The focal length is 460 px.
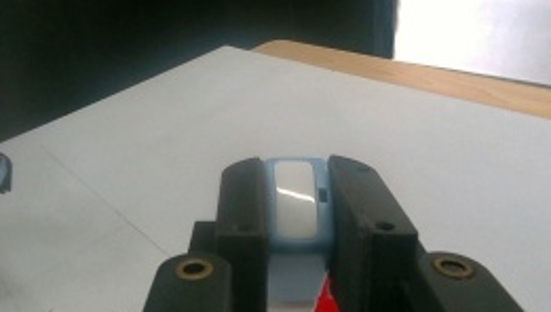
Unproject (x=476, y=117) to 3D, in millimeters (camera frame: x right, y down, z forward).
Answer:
(173, -34, 407)

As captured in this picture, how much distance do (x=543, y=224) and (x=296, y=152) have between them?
187 millimetres

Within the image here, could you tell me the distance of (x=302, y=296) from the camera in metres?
0.099

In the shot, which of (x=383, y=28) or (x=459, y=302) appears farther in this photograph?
(x=383, y=28)

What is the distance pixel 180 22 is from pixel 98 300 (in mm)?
1156

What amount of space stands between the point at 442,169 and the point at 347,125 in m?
0.103

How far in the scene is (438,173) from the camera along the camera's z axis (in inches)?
13.56

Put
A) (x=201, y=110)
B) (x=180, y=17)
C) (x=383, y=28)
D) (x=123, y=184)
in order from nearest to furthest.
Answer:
(x=123, y=184) < (x=201, y=110) < (x=180, y=17) < (x=383, y=28)

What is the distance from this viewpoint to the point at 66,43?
1162 mm

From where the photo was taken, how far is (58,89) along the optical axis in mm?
1189

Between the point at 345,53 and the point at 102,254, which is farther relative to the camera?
the point at 345,53

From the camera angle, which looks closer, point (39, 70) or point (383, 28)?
point (39, 70)

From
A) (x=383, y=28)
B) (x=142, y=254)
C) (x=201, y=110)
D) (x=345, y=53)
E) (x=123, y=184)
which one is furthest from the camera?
(x=383, y=28)

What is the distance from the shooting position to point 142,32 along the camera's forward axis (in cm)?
126.9

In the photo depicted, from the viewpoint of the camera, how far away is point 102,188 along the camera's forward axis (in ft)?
1.268

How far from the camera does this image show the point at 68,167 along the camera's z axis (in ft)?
1.390

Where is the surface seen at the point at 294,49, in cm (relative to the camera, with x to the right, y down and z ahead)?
(2.6, -15.2, 66.4)

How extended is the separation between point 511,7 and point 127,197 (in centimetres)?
150.8

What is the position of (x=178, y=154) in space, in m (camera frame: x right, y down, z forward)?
(-0.090, -0.001, 0.418)

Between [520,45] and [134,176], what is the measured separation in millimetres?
1516

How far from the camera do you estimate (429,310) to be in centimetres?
6.4

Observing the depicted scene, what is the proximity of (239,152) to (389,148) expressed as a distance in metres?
0.128

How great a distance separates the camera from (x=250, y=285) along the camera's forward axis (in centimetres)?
7.4
